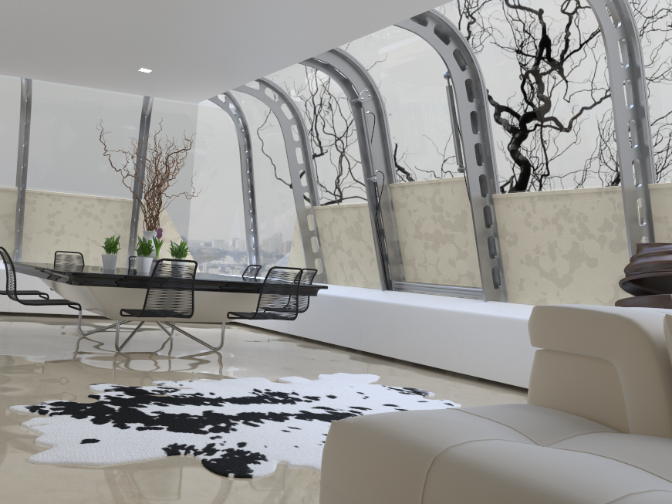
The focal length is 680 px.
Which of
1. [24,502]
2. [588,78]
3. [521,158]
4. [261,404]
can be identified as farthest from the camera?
[521,158]

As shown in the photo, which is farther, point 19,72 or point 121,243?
point 121,243

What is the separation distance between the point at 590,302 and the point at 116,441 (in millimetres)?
4130

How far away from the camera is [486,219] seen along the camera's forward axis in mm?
6599

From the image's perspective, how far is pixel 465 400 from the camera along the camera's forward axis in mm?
5220

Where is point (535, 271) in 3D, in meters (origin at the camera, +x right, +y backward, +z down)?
(1.81, -6.25, 0.17)

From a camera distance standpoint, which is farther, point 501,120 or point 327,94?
point 327,94

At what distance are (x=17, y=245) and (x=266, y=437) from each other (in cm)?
721

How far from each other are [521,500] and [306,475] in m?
1.67

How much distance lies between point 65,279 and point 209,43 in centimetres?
247

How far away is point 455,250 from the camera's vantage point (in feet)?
23.0

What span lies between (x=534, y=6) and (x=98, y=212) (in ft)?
21.9

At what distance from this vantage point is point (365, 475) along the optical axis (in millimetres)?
1928

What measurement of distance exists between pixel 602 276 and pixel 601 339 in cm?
356

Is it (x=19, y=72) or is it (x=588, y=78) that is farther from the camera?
(x=19, y=72)

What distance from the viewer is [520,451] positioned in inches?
69.6

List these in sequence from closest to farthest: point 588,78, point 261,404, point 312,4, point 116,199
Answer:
1. point 261,404
2. point 312,4
3. point 588,78
4. point 116,199

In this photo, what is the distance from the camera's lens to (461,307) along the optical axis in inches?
255

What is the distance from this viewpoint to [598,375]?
7.89 feet

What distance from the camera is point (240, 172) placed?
405 inches

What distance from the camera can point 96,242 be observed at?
32.2 feet

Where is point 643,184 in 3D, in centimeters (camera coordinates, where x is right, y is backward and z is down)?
(234, -524, -51)

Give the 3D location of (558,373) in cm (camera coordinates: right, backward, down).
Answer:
(82, -254, 45)
